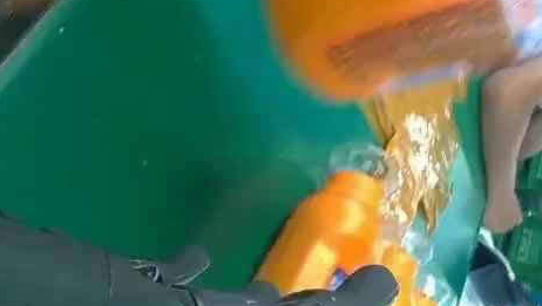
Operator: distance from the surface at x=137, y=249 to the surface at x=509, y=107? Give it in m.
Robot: 0.69 m
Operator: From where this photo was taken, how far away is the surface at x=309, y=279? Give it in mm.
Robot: 322 mm
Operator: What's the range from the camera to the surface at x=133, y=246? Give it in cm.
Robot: 27 cm
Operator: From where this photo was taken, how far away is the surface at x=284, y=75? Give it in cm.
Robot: 37 cm
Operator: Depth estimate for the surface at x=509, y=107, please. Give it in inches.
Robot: 31 in
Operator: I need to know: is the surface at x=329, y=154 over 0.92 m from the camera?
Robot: no
